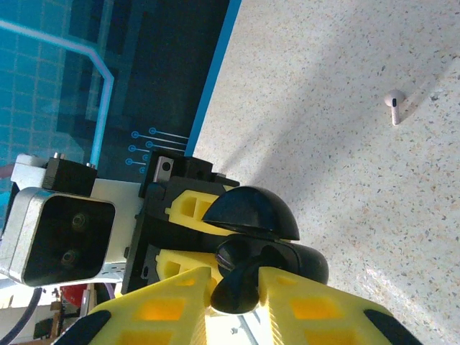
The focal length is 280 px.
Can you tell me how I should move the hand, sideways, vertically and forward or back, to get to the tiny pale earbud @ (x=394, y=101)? 14.8 centimetres to the right, 1.9 centimetres up, 19.3 centimetres forward
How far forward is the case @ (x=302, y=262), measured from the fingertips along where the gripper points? around 1.0 centimetres
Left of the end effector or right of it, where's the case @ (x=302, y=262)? right
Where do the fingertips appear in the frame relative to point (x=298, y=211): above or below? below
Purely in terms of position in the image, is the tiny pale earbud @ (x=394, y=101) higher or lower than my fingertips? higher
